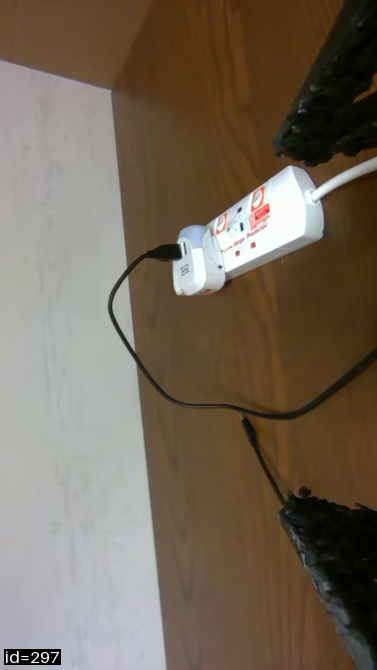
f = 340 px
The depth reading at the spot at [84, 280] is 57.9 centimetres.
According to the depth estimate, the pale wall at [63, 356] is 54.7 centimetres from the camera.
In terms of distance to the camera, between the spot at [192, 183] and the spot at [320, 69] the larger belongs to the spot at [192, 183].
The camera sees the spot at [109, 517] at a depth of 55.3 centimetres.
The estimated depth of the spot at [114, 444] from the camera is 57.1 centimetres.
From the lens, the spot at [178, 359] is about 48.0 centimetres away.
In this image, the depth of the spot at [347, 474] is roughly 26.9 centimetres.
